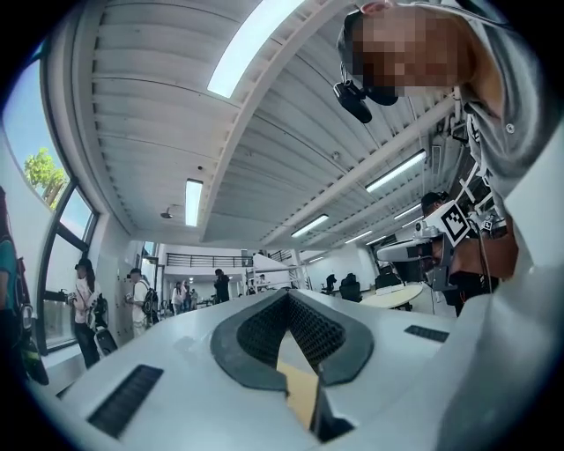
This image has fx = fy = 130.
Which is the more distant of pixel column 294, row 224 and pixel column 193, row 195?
pixel column 294, row 224
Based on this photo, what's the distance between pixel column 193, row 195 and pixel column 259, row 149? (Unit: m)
1.03 m
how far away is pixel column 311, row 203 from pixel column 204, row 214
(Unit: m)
2.12 m
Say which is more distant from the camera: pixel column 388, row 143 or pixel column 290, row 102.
pixel column 388, row 143
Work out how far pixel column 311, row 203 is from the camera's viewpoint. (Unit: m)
2.79 m
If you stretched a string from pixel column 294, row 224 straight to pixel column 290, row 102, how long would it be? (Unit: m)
2.50 m
